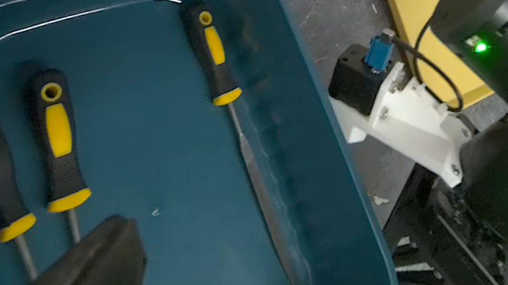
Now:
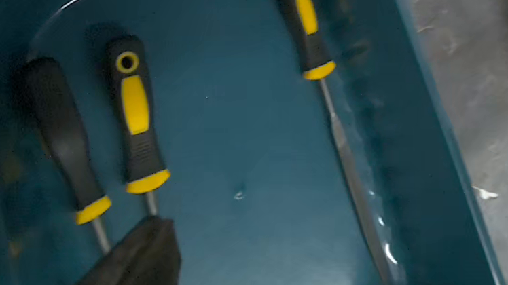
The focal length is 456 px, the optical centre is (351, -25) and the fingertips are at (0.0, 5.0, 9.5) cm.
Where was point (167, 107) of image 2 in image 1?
[88, 132]
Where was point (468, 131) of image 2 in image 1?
[361, 144]
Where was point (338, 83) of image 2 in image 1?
[245, 107]
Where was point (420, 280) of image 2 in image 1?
[323, 277]
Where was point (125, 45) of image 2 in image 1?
[49, 77]
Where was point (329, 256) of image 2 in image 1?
[241, 262]
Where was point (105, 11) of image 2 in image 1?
[30, 48]
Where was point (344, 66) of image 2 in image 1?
[249, 91]
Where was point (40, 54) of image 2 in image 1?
out of view
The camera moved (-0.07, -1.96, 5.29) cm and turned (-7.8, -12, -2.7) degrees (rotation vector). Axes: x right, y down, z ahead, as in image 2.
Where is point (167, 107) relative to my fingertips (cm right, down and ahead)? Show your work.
Match in image 1: (88, 132)
Lens distortion: small
Corrected for the turn = (88, 132) rotated by (7.8, 12, 2.7) degrees = (205, 46)
Shift in y = 46 - 107 = -61 px
Pixels from centre = 46 - (-25) = 71 px
Depth = (focal length · move down - pixels from centre · move ahead) / shift = (456 · (-1.96) - 71 · 5.29) / (-61) = (-893.76 - 375.59) / (-61) = -1269.35 / (-61) = 20.8 cm
Right of the camera ≈ -8.4 cm
Down from the camera ≈ 5.6 cm
From the fingertips = (right, down, depth) - fingertips = (-8.4, 5.6, 20.8) - (0.0, 5.0, 9.5) = (-8.4, 0.6, 11.3) cm
Between the fingers? no
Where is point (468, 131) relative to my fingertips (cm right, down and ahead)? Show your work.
Match in image 1: (361, 144)
Lens distortion: small
Corrected for the turn = (361, 144) rotated by (7.8, 12, 2.7) degrees = (450, 82)
Shift in y = 82 - 131 = -49 px
Pixels from centre = 82 - (-25) = 107 px
Depth = (focal length · move down - pixels from centre · move ahead) / shift = (456 · (-1.96) - 107 · 5.29) / (-49) = (-893.76 - 566.03) / (-49) = -1459.79 / (-49) = 29.8 cm
Right of the camera ≈ 7.7 cm
Down from the camera ≈ 9.6 cm
From the fingertips = (right, down, depth) - fingertips = (7.7, 9.6, 29.8) - (0.0, 5.0, 9.5) = (7.7, 4.6, 20.3) cm
Between the fingers? no
